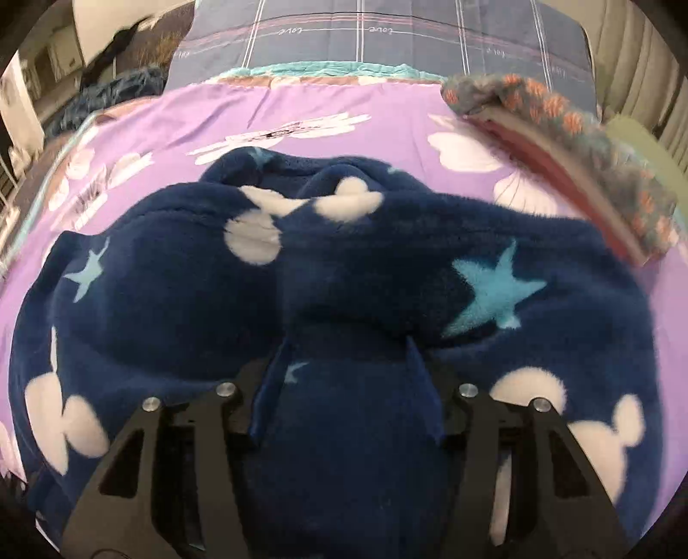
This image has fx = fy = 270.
1. What's the spatial distance between the surface at 235,399 and the navy fleece garment near 344,279?
approx 6.1 centimetres
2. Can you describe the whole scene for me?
A dark blue fuzzy garment with light blue stars and whitish rounded shapes is spread out on a bed with a purple flowered sheet. Two dark gripper jaws reach in from the bottom and press into the fabric. Behind it are a blue-grey checked pillow or cushion and a folded floral cloth off to the right.
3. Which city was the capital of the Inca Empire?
Cusco
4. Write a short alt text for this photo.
A gripper holds a navy fuzzy garment with stars and pale shapes over a purple floral bed.
5. How far away does the navy fleece garment near 344,279 sit from the point where this was shot?
The depth is 10.5 centimetres.
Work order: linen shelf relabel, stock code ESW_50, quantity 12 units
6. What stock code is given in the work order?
ESW_50
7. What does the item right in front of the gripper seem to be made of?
Soft, fuzzy fleece fabric
